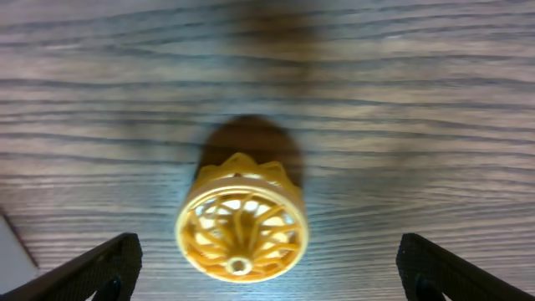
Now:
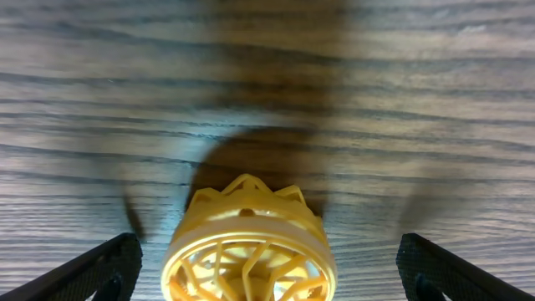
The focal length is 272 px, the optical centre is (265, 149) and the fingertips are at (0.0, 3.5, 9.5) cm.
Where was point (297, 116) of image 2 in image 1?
[273, 106]
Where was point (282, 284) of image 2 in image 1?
[264, 232]
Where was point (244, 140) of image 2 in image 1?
[236, 126]
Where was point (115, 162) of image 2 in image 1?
[139, 146]
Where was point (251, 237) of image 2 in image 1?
[239, 190]
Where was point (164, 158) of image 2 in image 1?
[177, 142]
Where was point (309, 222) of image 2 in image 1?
[287, 186]
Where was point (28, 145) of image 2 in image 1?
[78, 134]
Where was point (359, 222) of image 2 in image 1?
[332, 192]
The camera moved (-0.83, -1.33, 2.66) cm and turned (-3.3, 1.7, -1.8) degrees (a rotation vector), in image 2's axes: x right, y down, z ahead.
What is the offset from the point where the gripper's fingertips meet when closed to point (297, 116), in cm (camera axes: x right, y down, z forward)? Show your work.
Match in image 1: (273, 106)
Lens distortion: small
Without the rotation = (273, 106) rotated by (3.3, -1.7, 1.8) degrees = (267, 90)
Parallax in x = 267 - 297 = -30 px
Pixels from centre = 267 - 265 = 2 px
Depth = (focal length * move right - pixels from centre * move ahead) / parallax = (272 * (-0.83) - 2 * 2.66) / (-30) = (-225.76 - 5.32) / (-30) = -231.08 / (-30) = 7.7 cm
Right of the camera = (x - centre x) * depth / focal length = (297 - 265) * 7.7 / 272 = 0.9 cm
Down from the camera = (y - centre y) * depth / focal length = (116 - 149) * 7.7 / 272 = -0.9 cm
From the fingertips = (right, down, depth) - fingertips = (0.9, -0.9, 7.7) - (0.0, 3.5, 9.5) = (0.9, -4.4, -1.8) cm
Between the fingers? no
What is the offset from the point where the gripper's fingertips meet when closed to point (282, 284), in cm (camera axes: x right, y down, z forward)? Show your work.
Match in image 1: (264, 232)
Lens distortion: small
Without the rotation = (264, 232) rotated by (3.3, -1.7, 1.8) degrees = (254, 215)
Parallax in y = 215 - 284 = -69 px
Pixels from centre = 215 - 149 = 66 px
Depth = (focal length * move down - pixels from centre * move ahead) / parallax = (272 * (-1.33) - 66 * 2.66) / (-69) = (-361.76 - 175.56) / (-69) = -537.32 / (-69) = 7.8 cm
Right of the camera = (x - centre x) * depth / focal length = (282 - 265) * 7.8 / 272 = 0.5 cm
Down from the camera = (y - centre y) * depth / focal length = (284 - 149) * 7.8 / 272 = 3.9 cm
From the fingertips = (right, down, depth) - fingertips = (0.5, 3.9, 7.8) - (0.0, 3.5, 9.5) = (0.5, 0.4, -1.7) cm
Between the fingers? yes
